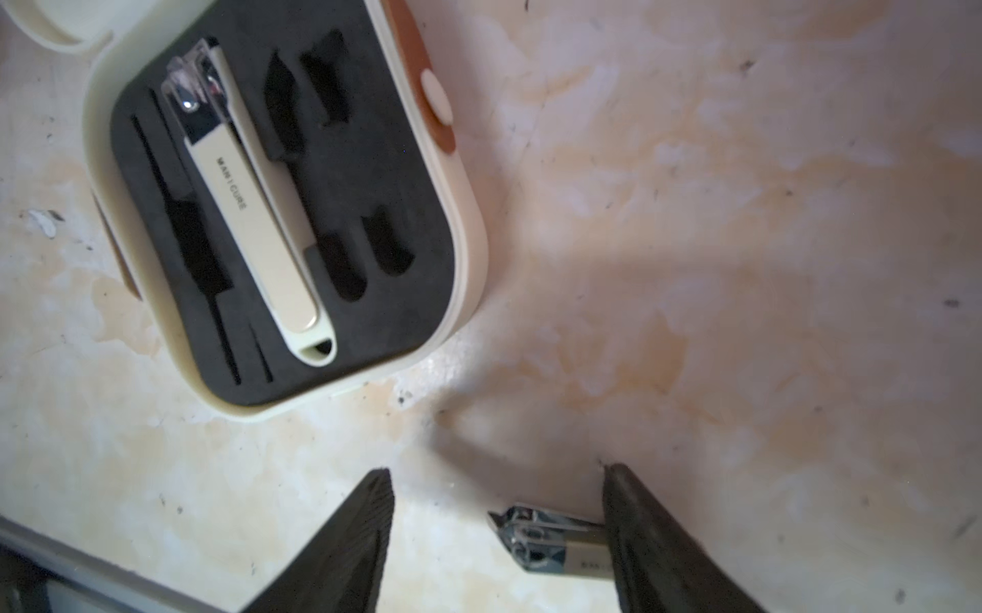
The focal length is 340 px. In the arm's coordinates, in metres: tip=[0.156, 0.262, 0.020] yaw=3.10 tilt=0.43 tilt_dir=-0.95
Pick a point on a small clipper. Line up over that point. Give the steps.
Small clipper: at (547, 542)
Spot straight below the gripper: (504, 470)
Error right in the image ≈ 0.015 m
Error up in the image ≈ -0.012 m
Image right, in the arm's axes = (cos(yaw), sin(yaw)) = (cos(3.10), sin(3.10)) = (-0.999, 0.042)
Image up, in the arm's axes = (-sin(yaw), cos(yaw)) = (-0.042, -0.999)
Move = error right × image right + error up × image up = 0.015 × (-0.999, 0.042) + (-0.012) × (-0.042, -0.999) = (-0.014, 0.013) m
Goal = tip + move = (0.156, 0.262) + (-0.014, 0.013) = (0.142, 0.275) m
Distance to move = √((-0.014)² + 0.013²) = 0.019 m
Lined up before moving (within 0.02 m)? 0.019 < 0.02, so yes
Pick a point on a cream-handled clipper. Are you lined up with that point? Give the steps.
Cream-handled clipper: at (250, 213)
Spot straight below the gripper: (504, 470)
Error right in the image ≈ -0.069 m
Error up in the image ≈ 0.072 m
Image right, in the arm's axes = (cos(yaw), sin(yaw)) = (cos(3.10), sin(3.10)) = (-0.999, 0.042)
Image up, in the arm's axes = (-sin(yaw), cos(yaw)) = (-0.042, -0.999)
Move = error right × image right + error up × image up = -0.069 × (-0.999, 0.042) + 0.072 × (-0.042, -0.999) = (0.066, -0.075) m
Goal = tip + move = (0.156, 0.262) + (0.066, -0.075) = (0.222, 0.187) m
Distance to move = √(0.066² + (-0.075)²) = 0.100 m
Lined up (within 0.02 m)? 0.100 ≥ 0.02, so no
